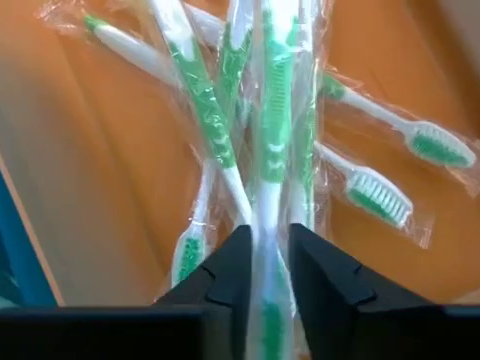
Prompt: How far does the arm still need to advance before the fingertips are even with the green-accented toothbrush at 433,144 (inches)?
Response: 1.7 in.

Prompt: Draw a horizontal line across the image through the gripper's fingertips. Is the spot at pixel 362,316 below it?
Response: Yes.

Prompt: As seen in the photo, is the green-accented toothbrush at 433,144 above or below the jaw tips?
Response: Above.

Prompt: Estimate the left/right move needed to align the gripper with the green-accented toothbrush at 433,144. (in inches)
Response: Right: 2.9 in.

